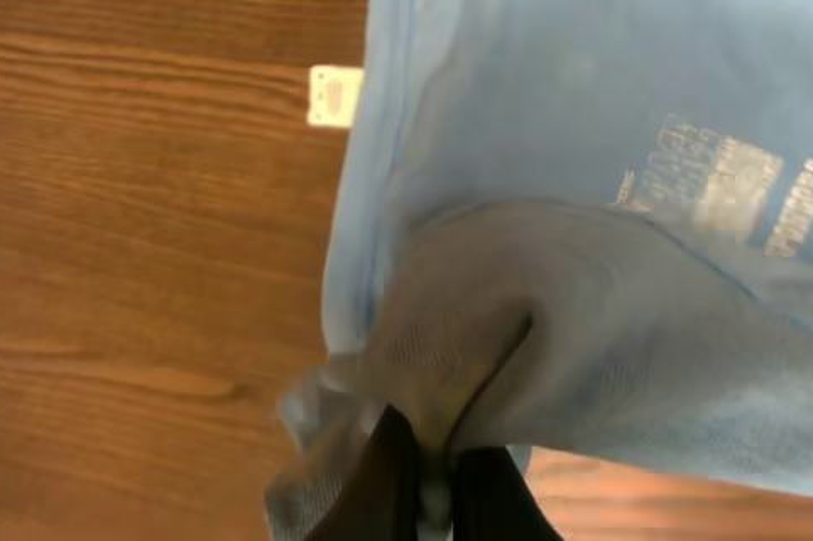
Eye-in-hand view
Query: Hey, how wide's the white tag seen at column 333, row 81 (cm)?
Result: 2.3
